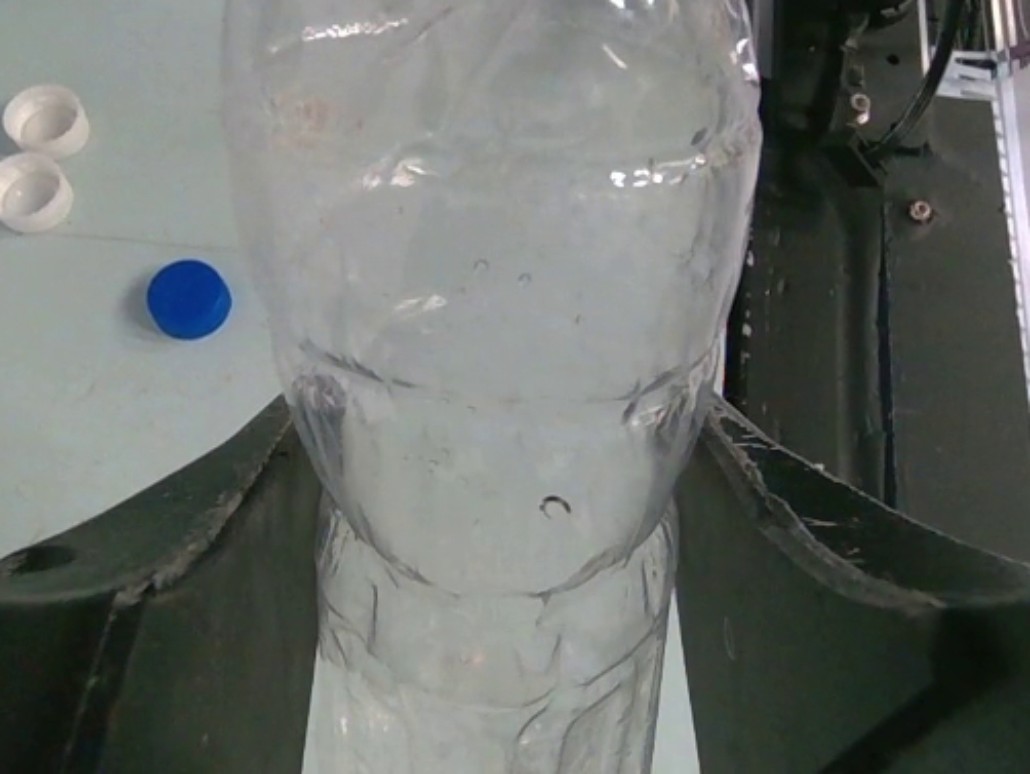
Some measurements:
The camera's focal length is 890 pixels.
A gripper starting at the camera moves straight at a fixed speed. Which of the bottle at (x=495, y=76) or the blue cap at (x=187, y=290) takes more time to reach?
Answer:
the blue cap
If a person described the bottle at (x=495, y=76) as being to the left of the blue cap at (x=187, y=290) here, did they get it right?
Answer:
no
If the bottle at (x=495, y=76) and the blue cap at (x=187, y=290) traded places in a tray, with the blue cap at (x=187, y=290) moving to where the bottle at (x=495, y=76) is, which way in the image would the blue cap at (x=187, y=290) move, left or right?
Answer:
right
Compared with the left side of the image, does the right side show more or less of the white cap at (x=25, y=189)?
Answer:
less
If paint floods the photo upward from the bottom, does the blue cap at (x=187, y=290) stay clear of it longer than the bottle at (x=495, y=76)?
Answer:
no
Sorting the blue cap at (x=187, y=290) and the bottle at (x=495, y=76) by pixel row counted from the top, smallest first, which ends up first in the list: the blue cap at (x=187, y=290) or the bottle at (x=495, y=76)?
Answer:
the bottle
